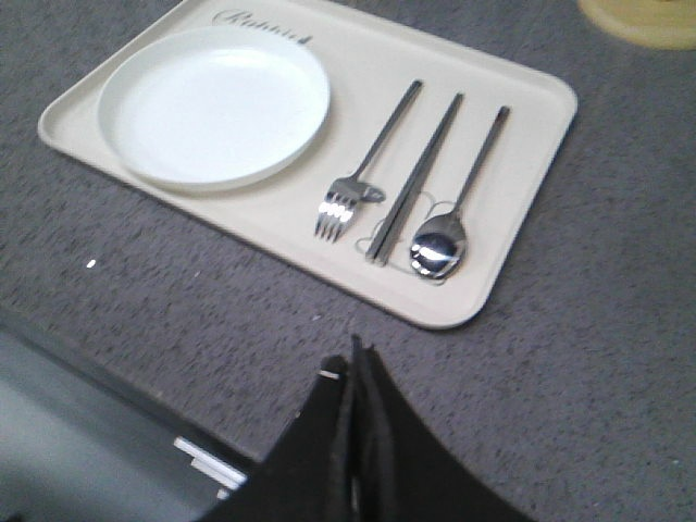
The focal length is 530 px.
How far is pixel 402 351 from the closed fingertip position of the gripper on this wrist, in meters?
0.22

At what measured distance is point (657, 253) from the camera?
376 millimetres

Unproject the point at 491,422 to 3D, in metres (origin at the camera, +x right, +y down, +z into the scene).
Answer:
(0.084, 0.100, 0.310)

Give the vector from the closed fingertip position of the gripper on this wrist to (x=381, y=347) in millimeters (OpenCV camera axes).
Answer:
(20, 30, 219)

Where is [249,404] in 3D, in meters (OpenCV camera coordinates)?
(-0.056, 0.091, 0.316)

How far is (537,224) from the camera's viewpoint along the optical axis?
390 millimetres

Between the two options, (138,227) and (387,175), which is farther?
(387,175)

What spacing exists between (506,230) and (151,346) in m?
0.25

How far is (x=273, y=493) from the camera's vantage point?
0.07 meters

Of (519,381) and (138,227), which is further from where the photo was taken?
(138,227)

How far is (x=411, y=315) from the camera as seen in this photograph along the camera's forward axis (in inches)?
13.21

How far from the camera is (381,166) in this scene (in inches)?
16.49

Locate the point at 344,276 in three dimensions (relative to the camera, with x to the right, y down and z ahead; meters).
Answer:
(0.000, 0.019, 0.362)

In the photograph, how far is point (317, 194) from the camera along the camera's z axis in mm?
402

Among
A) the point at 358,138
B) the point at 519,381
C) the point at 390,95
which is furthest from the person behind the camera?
the point at 390,95

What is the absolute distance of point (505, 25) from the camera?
20.64 inches

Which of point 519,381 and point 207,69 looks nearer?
point 519,381

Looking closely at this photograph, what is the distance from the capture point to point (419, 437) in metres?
0.08

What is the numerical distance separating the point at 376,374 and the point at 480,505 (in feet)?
0.13

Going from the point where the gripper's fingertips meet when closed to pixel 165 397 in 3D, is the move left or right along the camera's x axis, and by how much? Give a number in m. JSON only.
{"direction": "left", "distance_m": 0.109}

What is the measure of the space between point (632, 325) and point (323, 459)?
12.93 inches

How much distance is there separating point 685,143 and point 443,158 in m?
0.20

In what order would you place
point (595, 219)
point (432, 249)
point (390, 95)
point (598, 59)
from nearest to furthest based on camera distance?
point (432, 249) → point (595, 219) → point (390, 95) → point (598, 59)

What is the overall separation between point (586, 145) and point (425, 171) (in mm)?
136

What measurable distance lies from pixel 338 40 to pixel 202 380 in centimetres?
34.0

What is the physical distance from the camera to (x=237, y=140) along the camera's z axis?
0.43m

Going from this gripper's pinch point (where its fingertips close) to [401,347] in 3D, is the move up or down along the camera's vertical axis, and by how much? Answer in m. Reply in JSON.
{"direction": "down", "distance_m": 0.030}
